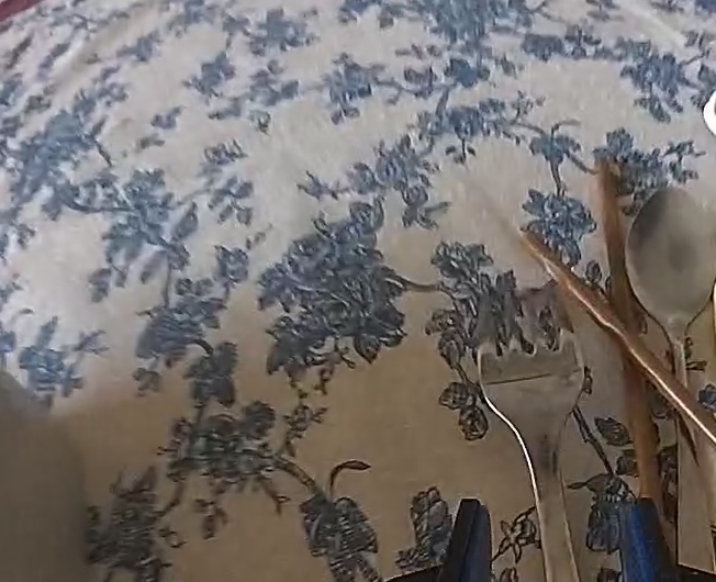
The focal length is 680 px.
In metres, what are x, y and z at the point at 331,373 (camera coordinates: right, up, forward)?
(-0.008, -0.024, 0.200)

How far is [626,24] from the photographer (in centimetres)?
30.3

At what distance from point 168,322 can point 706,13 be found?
30.0 centimetres

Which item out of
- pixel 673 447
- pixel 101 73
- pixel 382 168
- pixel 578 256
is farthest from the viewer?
pixel 101 73

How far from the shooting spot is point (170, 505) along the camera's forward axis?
0.185 metres

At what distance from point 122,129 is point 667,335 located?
10.75 inches

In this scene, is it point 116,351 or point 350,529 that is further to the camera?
point 116,351

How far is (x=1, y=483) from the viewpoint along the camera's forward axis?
0.148 meters

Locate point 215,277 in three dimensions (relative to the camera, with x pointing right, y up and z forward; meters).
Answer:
(-0.051, 0.005, 0.239)

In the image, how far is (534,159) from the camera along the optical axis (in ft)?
0.802

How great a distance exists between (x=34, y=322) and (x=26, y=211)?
2.93 inches

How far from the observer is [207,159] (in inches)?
11.31

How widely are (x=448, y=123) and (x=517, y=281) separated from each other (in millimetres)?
91

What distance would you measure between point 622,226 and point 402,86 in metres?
0.126

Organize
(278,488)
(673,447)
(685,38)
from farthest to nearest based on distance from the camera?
1. (685,38)
2. (278,488)
3. (673,447)

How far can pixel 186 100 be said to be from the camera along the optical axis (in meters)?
0.329

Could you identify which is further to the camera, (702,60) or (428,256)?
(702,60)

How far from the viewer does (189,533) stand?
178mm

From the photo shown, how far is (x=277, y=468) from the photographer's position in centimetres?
18.5

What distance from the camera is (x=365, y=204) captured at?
0.808 ft

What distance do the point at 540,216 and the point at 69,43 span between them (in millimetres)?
379

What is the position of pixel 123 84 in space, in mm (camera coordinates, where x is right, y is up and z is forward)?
(-140, 117, 361)

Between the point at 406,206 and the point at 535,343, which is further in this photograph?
the point at 406,206
